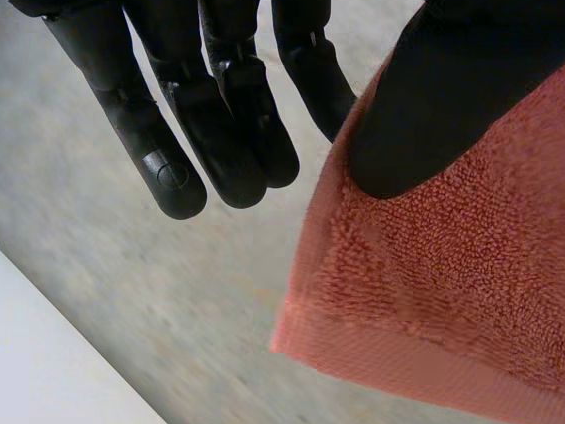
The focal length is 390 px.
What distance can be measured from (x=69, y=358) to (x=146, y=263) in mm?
175

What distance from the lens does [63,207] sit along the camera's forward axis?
73.8cm

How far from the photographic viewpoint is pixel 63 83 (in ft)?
2.782

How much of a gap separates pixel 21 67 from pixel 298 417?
38.11 inches

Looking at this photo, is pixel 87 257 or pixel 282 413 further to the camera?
pixel 87 257

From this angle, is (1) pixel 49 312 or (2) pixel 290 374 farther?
(1) pixel 49 312

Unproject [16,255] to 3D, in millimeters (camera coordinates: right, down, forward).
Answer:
(-503, 82, 741)

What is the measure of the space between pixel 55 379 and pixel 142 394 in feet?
0.390

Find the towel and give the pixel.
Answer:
[465,288]

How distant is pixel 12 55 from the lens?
3.094 feet

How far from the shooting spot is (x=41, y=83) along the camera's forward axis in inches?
34.38

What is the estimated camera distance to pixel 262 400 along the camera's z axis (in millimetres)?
514

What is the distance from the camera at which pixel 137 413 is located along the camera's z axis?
0.542 meters

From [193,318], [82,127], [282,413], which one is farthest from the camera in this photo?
[82,127]

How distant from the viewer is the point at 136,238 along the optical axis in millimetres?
660

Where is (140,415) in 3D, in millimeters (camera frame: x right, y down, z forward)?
(-197, 282, 541)

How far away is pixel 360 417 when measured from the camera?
1.541 feet

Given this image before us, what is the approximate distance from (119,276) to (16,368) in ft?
0.602
